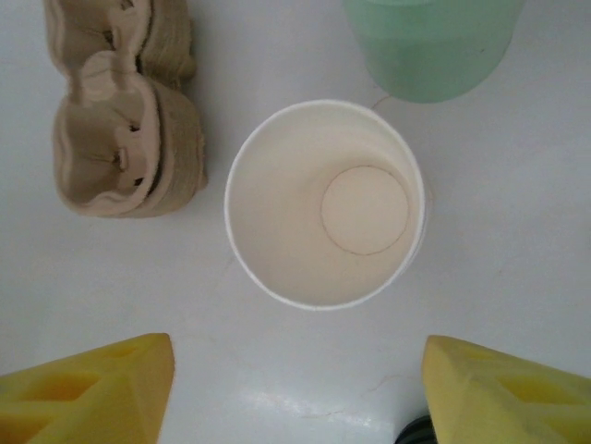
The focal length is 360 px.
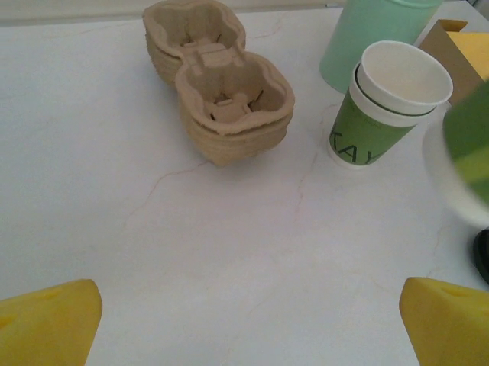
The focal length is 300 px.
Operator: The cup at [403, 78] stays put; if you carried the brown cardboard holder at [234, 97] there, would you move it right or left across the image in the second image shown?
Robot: right
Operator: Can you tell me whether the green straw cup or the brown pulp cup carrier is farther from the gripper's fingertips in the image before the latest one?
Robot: brown pulp cup carrier
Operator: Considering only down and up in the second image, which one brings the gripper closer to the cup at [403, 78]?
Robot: up
